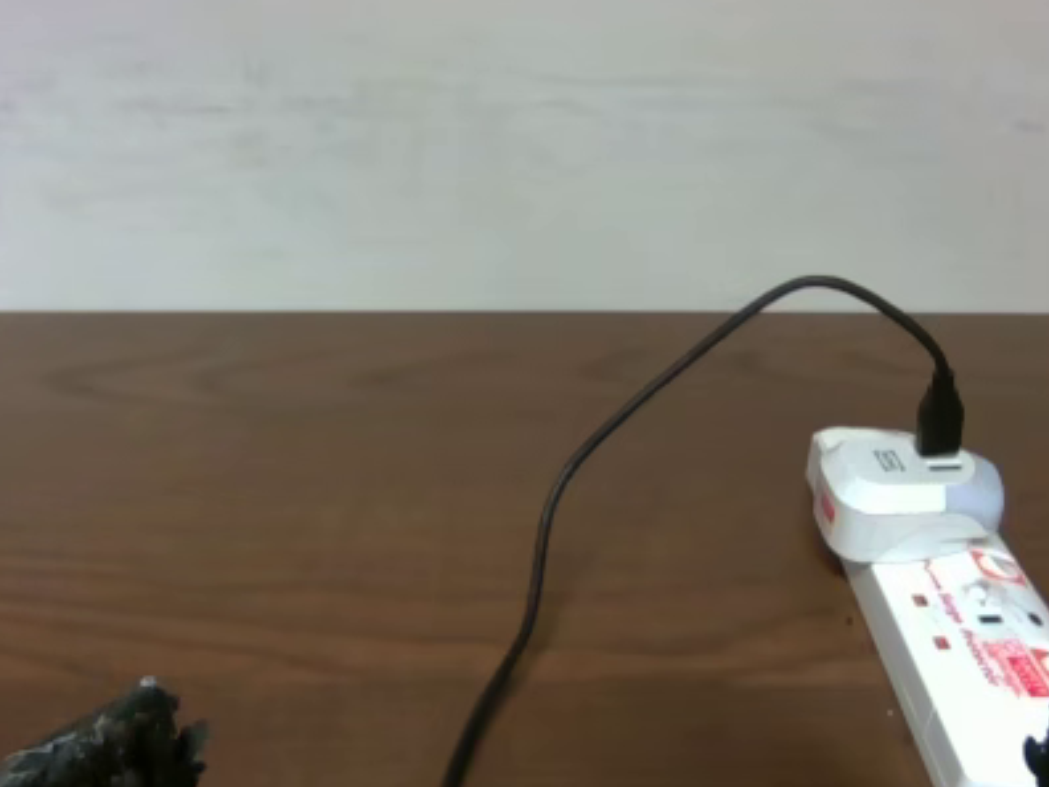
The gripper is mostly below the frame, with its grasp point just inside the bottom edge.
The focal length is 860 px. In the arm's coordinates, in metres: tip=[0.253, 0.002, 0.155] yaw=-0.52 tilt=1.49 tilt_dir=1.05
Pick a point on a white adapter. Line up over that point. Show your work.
White adapter: pixel (976, 647)
Going straight down, the gripper lands: below the image
Gap right in the image ≈ 0.131 m
Gap up in the image ≈ 0.161 m
Image right, in the arm's axes = (cos(yaw), sin(yaw)) = (cos(-0.52), sin(-0.52)) = (0.868, -0.497)
Image up, in the arm's axes = (-sin(yaw), cos(yaw)) = (0.497, 0.868)
Move = gap right × image right + gap up × image up = 0.131 × (0.868, -0.497) + 0.161 × (0.497, 0.868) = (0.194, 0.075) m
Target = tip + move = (0.253, 0.002) + (0.194, 0.075) = (0.447, 0.077) m
Length of the move = √(0.194² + 0.075²) = 0.208 m
Lined up before the move (within 0.02 m)? 0.208 ≥ 0.02, so no
